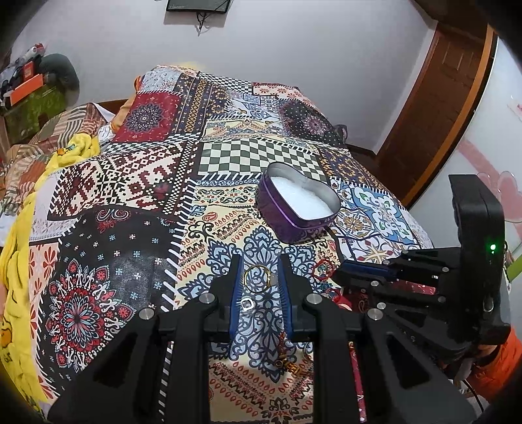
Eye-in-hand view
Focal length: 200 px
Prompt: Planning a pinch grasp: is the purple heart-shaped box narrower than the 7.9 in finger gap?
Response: Yes

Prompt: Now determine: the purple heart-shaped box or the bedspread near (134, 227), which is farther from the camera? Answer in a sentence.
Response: The purple heart-shaped box sits farther back.

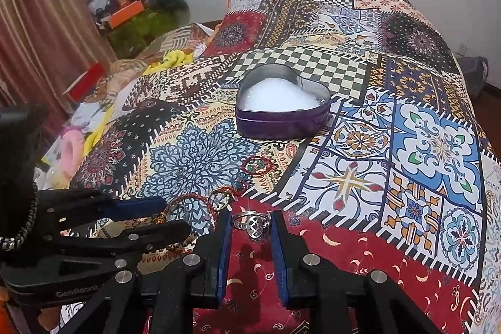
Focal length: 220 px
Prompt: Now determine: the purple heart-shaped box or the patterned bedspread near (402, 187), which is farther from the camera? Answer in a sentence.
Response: The purple heart-shaped box sits farther back.

